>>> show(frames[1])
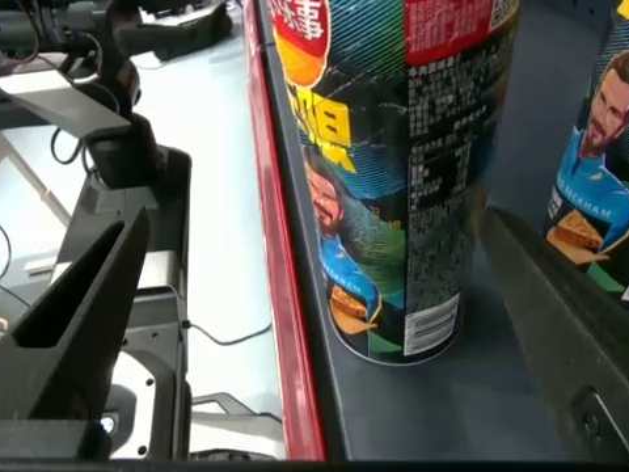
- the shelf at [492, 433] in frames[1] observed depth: 0.182 metres
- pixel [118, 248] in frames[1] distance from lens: 0.101 metres
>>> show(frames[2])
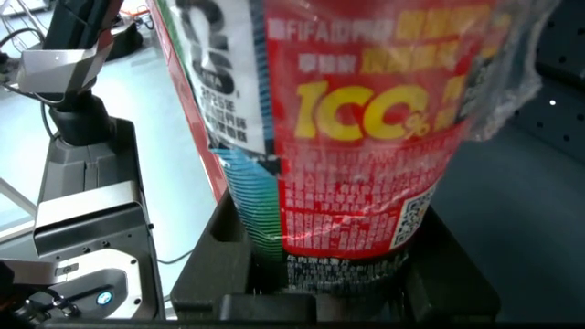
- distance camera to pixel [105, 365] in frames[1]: 0.091 metres
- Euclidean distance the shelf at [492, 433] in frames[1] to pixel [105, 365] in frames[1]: 0.158 metres
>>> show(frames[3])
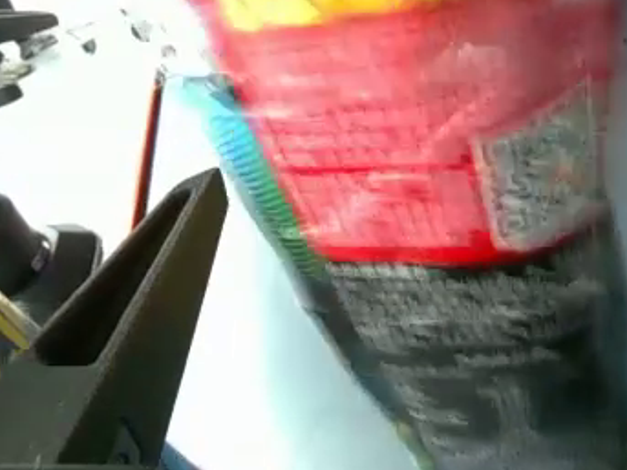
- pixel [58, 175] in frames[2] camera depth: 0.512 metres
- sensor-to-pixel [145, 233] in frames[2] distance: 0.470 metres
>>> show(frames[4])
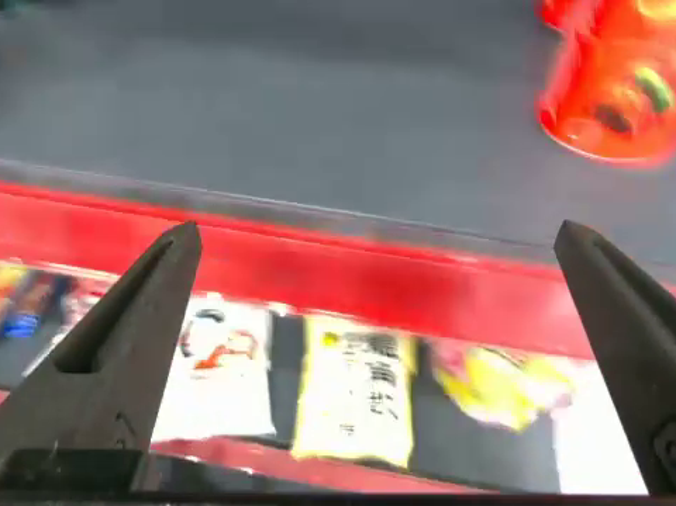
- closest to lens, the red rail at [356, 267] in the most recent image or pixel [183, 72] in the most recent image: the red rail at [356, 267] in the most recent image
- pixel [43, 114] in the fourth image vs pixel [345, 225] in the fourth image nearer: pixel [345, 225] in the fourth image
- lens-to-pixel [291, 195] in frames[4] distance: 0.195 metres
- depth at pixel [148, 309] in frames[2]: 0.377 metres
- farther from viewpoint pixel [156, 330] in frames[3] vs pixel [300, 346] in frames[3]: pixel [300, 346] in frames[3]
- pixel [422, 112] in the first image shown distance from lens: 0.107 metres
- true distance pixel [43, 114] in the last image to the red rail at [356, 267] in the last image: 0.174 metres
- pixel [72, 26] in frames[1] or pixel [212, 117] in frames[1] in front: pixel [72, 26] in frames[1]
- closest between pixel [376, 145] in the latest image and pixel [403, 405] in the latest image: pixel [376, 145] in the latest image
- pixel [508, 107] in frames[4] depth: 0.226 metres
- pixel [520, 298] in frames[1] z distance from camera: 0.107 metres
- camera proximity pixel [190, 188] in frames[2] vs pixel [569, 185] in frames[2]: pixel [569, 185] in frames[2]
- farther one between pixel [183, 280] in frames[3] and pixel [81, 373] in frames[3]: pixel [183, 280] in frames[3]
